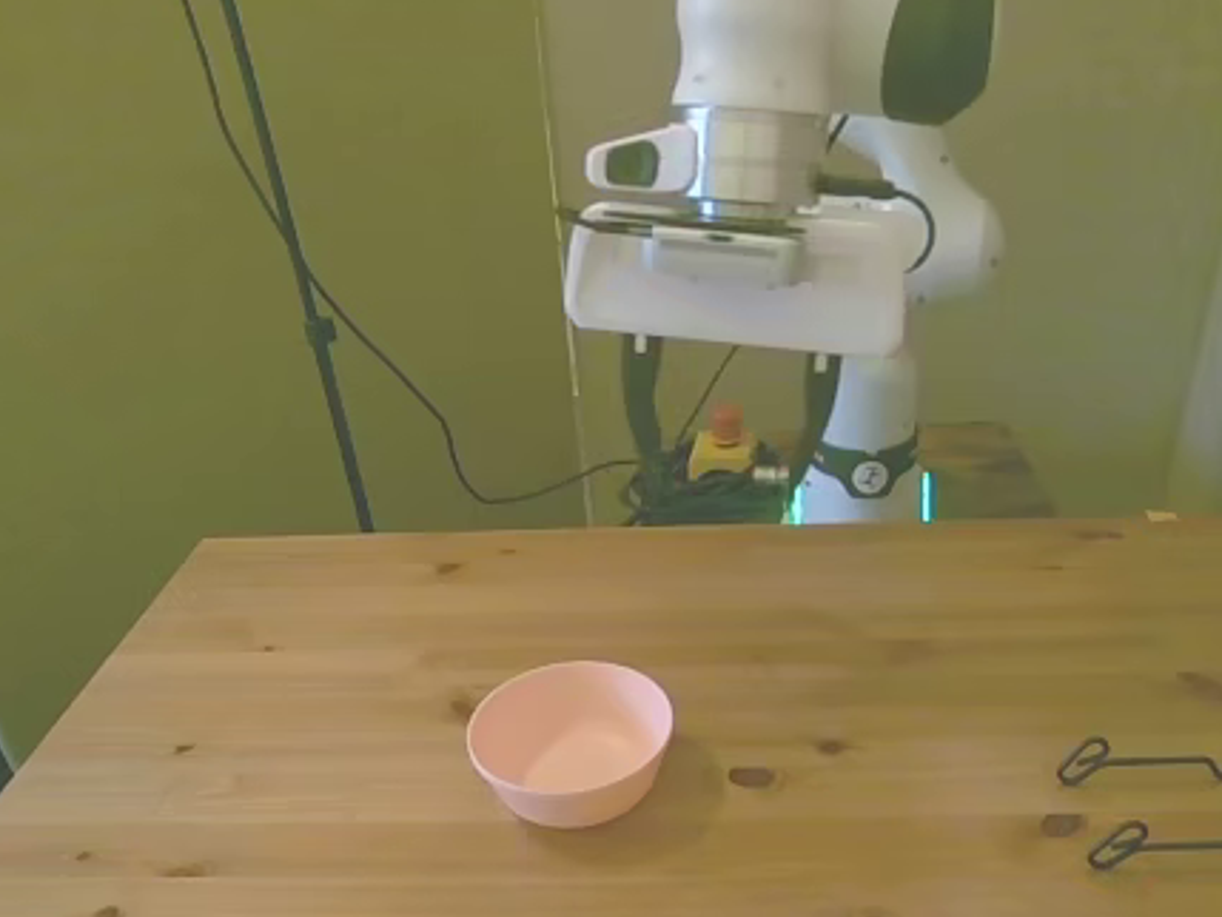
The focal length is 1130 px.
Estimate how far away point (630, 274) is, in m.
0.653
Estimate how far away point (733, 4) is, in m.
0.568
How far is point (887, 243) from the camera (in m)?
0.619
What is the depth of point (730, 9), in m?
0.569
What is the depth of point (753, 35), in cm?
57.3
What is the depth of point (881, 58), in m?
0.639
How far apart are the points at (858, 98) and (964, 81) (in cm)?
6.0
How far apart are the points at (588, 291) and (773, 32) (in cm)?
17.2
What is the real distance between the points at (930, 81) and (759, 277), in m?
0.147
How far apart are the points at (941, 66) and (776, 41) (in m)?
0.114
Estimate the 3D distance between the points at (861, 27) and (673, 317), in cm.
19.1
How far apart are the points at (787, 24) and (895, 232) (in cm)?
11.9
